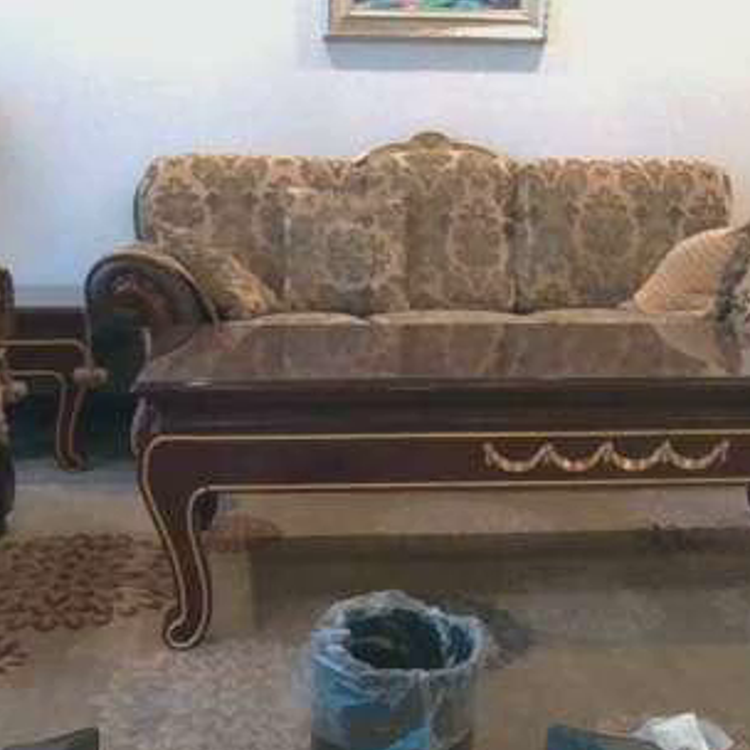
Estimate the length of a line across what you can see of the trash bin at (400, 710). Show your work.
Actual span: about 19.9 cm
Edges: (312, 710), (472, 710)
Span in pixels = 472 - 312 = 160 px
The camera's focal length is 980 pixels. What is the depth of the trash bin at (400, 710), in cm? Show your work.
Depth = focal length * actual span / span in pixels = 980 * 19.9 / 160 = 121.9 cm
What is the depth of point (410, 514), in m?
2.59
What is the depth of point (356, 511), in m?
2.54
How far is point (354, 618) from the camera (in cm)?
133.9
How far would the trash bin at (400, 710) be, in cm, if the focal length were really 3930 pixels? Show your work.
Depth = focal length * actual span / span in pixels = 3930 * 19.9 / 160 = 488.8 cm
